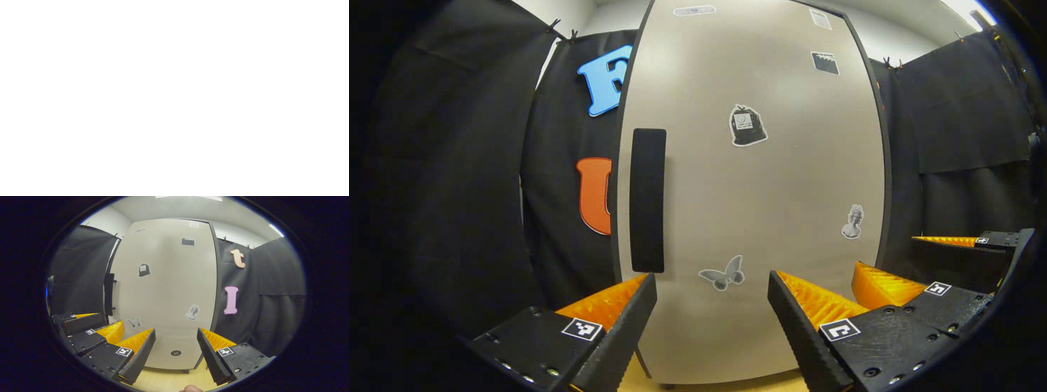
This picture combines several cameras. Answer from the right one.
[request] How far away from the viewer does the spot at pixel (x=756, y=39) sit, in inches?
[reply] 9.1 inches
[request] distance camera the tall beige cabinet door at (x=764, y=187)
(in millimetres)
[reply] 240 millimetres
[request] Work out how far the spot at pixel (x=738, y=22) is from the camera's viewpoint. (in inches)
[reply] 9.1 inches
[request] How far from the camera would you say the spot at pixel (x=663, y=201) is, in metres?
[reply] 0.240 metres
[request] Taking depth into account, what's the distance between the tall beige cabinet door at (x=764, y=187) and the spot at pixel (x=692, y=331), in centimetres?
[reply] 22.6 centimetres
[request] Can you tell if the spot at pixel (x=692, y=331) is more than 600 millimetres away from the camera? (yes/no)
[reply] no
